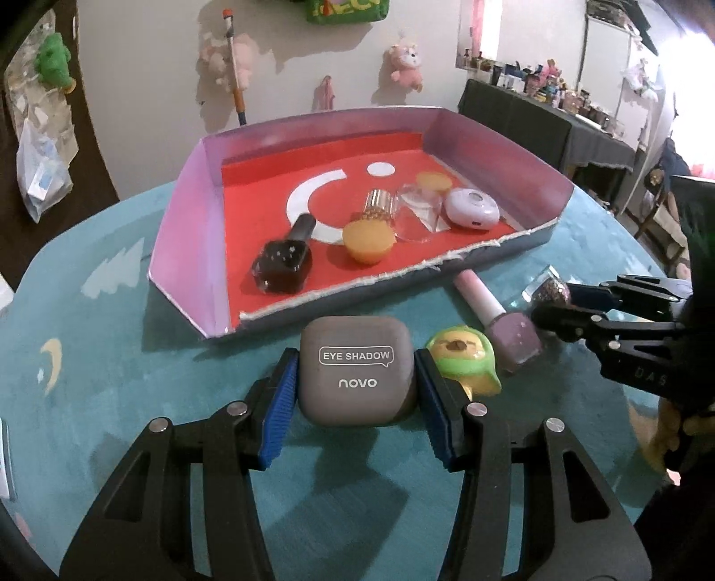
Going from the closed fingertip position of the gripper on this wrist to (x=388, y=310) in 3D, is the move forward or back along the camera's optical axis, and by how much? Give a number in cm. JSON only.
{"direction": "forward", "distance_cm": 4.5}

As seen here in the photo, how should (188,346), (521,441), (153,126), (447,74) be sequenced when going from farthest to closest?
1. (447,74)
2. (153,126)
3. (188,346)
4. (521,441)

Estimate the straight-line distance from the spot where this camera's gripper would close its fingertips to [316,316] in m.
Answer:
0.044

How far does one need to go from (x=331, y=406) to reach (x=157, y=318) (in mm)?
157

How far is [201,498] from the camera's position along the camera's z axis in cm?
9.4

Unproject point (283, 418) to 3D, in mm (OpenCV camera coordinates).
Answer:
(-25, 46, 85)

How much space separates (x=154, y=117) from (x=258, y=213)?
3.577 ft

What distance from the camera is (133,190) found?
92.4 cm

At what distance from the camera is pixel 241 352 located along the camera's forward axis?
0.153 m

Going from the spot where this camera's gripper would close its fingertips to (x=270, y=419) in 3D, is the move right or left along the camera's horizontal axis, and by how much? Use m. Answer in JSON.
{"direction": "left", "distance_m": 0.025}

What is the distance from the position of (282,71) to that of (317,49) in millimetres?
171

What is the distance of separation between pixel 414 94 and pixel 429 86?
0.332ft

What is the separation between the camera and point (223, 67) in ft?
2.223

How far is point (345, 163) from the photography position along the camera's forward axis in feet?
0.999

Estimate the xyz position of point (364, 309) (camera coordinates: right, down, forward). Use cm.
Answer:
(0.6, 1.5, 17.5)

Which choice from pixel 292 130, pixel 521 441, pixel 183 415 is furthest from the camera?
pixel 292 130

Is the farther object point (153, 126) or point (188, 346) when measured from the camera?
point (153, 126)

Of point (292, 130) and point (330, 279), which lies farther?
point (292, 130)

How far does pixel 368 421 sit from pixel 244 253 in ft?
0.539

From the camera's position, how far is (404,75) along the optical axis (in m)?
0.937

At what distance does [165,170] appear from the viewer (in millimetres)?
945

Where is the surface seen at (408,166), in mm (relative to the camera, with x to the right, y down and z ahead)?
(63, -141, 304)

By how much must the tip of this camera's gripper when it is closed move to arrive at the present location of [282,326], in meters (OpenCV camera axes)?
(-0.044, -0.010, 0.031)

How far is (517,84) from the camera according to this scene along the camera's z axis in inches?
40.23

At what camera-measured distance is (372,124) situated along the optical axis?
297 mm

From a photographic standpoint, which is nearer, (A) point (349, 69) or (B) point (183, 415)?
(B) point (183, 415)

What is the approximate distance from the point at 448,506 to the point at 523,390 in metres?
0.081
